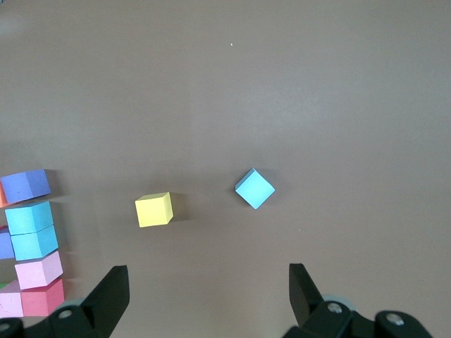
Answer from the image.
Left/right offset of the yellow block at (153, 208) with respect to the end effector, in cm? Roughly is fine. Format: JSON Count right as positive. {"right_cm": -14}
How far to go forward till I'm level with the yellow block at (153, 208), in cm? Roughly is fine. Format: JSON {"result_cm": 42}
